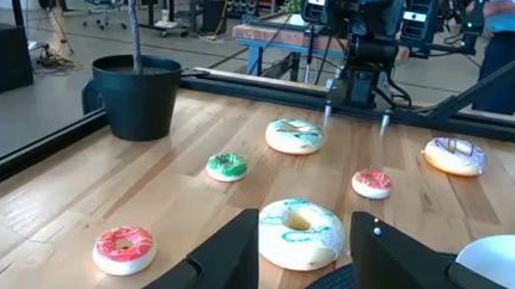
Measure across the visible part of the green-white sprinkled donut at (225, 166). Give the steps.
Real size ≈ 5.0 cm
Opposite edges: (206, 167), (246, 167)
Size in pixels = 246 − 206 = 40 px
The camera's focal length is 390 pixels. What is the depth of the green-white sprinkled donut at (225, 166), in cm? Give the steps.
Distance = focal length × real size ÷ size in pixels = 390 × 5.0 ÷ 40 = 48.8 cm
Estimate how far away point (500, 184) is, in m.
0.535
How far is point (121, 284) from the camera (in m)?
0.307
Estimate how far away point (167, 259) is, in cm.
33.7
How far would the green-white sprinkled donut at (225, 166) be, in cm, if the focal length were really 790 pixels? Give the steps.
Distance = focal length × real size ÷ size in pixels = 790 × 5.0 ÷ 40 = 98.8 cm
